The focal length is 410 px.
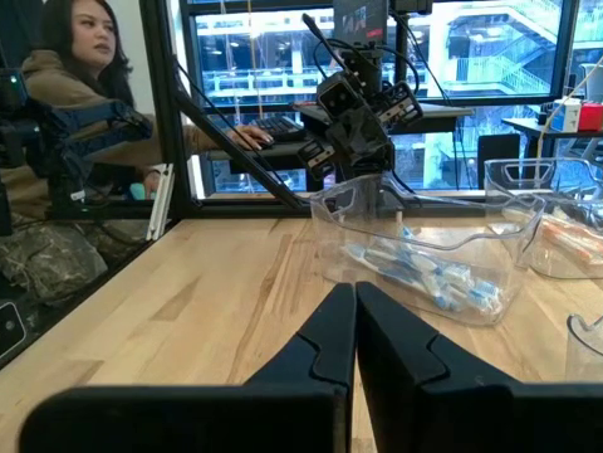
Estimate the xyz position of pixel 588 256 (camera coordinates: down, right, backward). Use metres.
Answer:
(0.040, 0.385, -0.523)

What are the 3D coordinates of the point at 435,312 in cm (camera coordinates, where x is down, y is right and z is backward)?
(9.4, 14.6, -43.5)

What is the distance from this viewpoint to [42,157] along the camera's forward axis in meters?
0.782

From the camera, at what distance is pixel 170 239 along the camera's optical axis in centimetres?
68.9

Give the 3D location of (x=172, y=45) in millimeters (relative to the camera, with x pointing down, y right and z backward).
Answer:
(-309, -220, -705)

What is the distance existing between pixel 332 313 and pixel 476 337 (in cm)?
36.4

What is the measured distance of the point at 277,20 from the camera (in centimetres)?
335.2

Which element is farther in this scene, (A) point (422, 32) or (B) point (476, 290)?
(A) point (422, 32)

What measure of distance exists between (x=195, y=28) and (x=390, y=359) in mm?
3886

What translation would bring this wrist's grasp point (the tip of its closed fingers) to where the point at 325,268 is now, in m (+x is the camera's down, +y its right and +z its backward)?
(0.039, 0.018, -0.448)

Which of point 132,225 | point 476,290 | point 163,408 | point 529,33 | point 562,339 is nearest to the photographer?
point 163,408

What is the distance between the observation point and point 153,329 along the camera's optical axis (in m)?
0.441

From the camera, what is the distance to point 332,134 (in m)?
0.564

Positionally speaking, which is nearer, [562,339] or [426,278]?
[562,339]

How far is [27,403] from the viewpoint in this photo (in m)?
0.345

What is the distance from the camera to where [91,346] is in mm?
415

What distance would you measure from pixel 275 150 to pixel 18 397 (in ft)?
2.831

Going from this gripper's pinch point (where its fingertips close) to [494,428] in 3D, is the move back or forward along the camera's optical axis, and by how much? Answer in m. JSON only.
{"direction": "back", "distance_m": 0.072}

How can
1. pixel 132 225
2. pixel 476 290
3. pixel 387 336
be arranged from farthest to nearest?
pixel 132 225 > pixel 476 290 > pixel 387 336

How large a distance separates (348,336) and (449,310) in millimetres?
395

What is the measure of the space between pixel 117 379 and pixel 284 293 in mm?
200

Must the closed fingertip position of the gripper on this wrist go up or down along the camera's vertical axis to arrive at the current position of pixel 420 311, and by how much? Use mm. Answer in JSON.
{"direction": "down", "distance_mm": 75}

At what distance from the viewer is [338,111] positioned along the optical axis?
1.884ft

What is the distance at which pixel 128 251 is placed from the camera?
680 millimetres

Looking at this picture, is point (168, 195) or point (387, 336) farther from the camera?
point (168, 195)

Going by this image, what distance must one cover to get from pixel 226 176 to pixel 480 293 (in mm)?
641

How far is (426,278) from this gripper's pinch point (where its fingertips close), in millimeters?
374
